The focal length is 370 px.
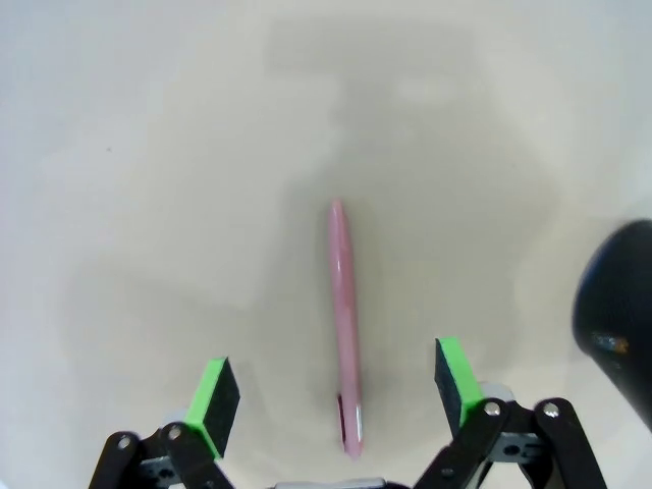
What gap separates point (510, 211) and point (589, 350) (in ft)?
0.305

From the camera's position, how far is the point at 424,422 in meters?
0.182

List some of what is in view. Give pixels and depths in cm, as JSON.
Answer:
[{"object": "dark-red pen", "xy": [346, 326], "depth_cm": 16.1}, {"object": "pale table", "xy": [154, 173], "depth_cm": 14.3}]

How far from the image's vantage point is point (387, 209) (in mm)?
144

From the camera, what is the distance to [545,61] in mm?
119

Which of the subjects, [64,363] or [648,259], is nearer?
[648,259]

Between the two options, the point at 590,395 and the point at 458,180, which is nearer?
the point at 458,180

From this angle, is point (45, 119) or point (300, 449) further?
point (300, 449)

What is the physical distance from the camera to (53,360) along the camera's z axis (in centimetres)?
18.4

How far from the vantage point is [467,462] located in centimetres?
7.4

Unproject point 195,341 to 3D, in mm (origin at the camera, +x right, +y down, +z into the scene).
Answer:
(-65, 44, 170)

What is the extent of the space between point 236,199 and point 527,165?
12.1 cm

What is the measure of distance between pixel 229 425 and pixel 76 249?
116 mm

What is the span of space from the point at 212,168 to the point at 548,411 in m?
0.146

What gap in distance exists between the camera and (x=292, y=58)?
126 millimetres

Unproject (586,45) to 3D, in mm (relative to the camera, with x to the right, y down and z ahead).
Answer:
(112, -90, 114)

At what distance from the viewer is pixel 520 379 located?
0.562 ft

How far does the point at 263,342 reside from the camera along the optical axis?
6.62 inches
